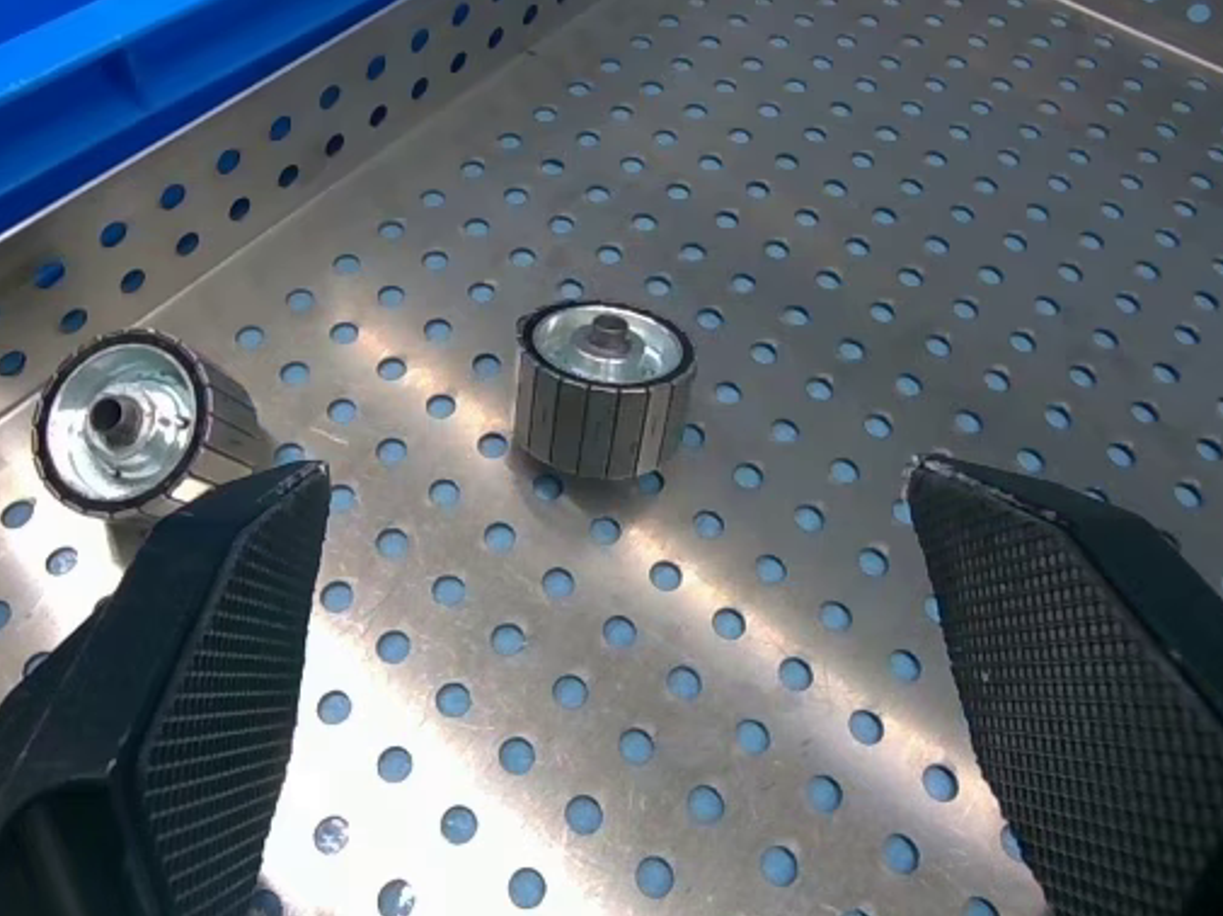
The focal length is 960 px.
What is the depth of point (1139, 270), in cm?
26.9
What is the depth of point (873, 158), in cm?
28.4
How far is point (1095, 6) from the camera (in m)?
0.333
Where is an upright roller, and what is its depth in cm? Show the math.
Pixel: (601, 386)
Edge pixels: (594, 481), (610, 304)
Apparent span = sqrt((610 - 594)**2 + (481 - 304)**2) = 178 px
Real span ~ 3.8 cm
Depth = focal length * real span / apparent span = 960 * 3.8 / 178 = 20.5 cm
